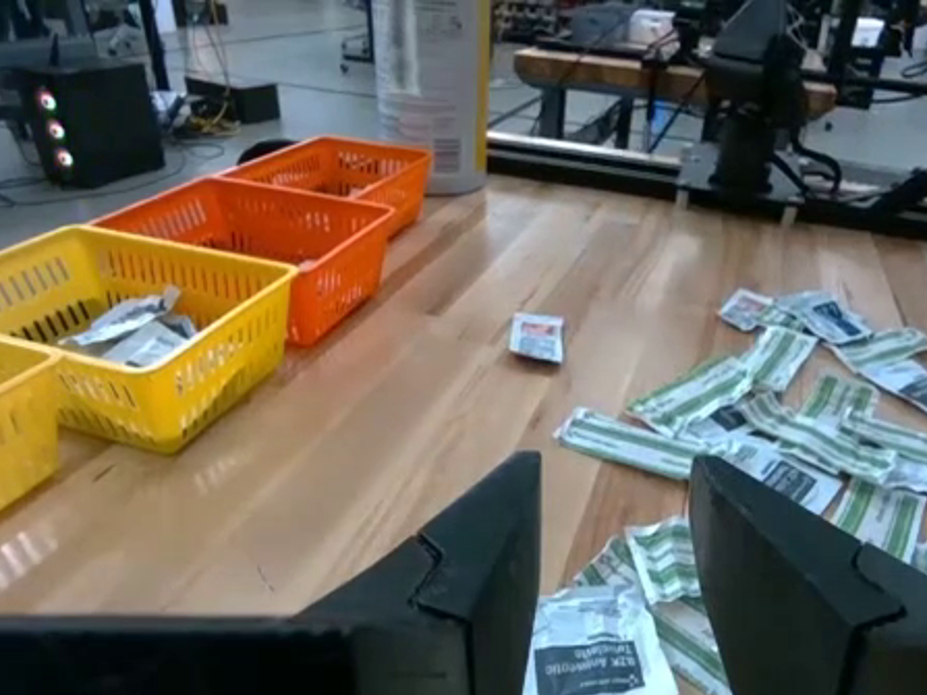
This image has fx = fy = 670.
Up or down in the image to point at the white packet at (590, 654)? Down
